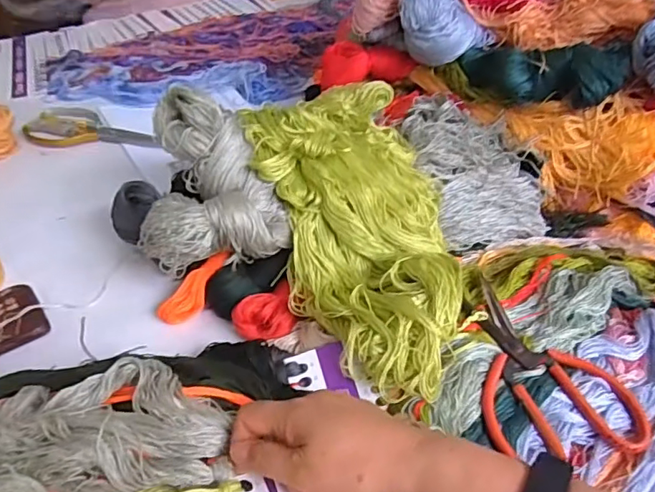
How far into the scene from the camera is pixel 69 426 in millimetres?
372

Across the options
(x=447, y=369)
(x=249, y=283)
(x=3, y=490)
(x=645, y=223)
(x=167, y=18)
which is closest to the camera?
(x=3, y=490)

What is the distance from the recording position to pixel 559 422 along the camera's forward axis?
0.41 m

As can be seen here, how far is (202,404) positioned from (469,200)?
1.191ft

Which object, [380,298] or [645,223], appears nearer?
[380,298]

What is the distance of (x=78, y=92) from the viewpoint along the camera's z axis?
0.91 metres

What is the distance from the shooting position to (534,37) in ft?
2.23

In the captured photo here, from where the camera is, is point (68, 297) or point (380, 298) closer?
point (380, 298)

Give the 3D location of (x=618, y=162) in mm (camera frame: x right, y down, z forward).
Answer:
(338, -96, 625)

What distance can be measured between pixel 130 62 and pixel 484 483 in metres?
0.90

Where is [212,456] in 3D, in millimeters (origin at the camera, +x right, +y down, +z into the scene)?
(-81, 149, 377)

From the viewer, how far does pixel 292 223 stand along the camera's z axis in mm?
526

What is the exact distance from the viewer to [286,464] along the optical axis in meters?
0.34

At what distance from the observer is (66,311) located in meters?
0.56

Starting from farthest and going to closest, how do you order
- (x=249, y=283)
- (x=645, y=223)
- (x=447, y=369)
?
1. (x=645, y=223)
2. (x=249, y=283)
3. (x=447, y=369)

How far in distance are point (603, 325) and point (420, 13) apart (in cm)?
43.0

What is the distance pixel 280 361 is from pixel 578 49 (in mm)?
500

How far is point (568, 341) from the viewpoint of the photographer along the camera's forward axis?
1.513ft

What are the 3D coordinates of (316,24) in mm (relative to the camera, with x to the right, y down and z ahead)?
(-20, -438, 1100)

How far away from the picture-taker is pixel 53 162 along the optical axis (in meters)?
0.77

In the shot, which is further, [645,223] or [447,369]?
[645,223]

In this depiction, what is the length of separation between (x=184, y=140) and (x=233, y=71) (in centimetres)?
42.0

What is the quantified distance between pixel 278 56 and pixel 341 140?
47.9cm
